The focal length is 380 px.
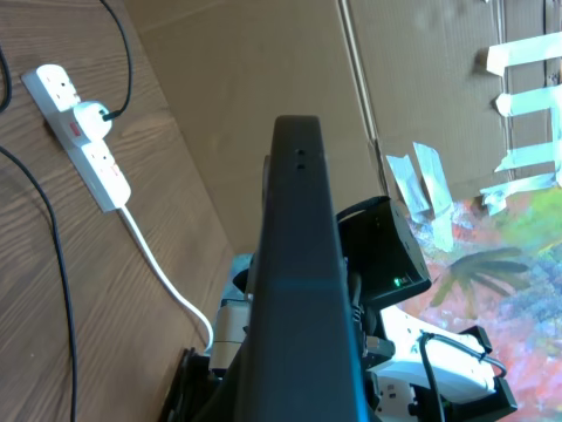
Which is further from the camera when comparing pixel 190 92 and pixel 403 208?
pixel 403 208

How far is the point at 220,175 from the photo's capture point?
3.183ft

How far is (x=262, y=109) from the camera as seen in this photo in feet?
2.90

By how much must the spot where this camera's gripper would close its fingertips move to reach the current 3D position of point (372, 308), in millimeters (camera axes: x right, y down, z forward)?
(62, 34, 169)

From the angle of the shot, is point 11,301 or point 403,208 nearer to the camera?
point 11,301

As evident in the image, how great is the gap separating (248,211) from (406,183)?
41.3cm

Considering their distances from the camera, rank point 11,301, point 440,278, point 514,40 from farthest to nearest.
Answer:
point 440,278, point 514,40, point 11,301

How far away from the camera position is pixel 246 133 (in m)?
0.91

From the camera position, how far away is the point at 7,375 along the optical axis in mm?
366

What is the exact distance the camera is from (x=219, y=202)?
100.6 cm

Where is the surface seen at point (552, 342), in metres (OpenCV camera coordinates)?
(0.864, 0.420, 1.171)

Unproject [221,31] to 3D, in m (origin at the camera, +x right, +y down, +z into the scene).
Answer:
(-0.126, -0.383, 0.814)

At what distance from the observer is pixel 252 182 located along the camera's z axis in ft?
3.19

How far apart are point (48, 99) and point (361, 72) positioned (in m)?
0.61

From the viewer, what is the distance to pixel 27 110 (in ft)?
1.56

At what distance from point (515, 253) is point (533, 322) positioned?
0.923ft

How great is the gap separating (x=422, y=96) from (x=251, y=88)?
38.8 centimetres

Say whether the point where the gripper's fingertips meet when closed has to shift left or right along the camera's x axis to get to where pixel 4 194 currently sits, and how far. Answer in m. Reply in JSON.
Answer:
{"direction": "left", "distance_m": 0.300}

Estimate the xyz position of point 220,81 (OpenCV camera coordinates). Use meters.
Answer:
(-0.135, -0.291, 0.861)

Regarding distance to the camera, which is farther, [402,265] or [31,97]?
[31,97]

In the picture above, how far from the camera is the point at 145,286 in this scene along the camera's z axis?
0.62 metres

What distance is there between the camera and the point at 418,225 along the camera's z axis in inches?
39.54

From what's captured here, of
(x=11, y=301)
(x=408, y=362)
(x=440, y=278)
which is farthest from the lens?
(x=440, y=278)

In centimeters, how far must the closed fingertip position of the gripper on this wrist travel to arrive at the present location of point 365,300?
16.4

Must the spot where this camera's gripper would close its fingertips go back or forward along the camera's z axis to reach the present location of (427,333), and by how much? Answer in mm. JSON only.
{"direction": "forward", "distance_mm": 260}

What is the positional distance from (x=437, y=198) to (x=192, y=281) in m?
0.63

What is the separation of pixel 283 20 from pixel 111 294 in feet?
2.06
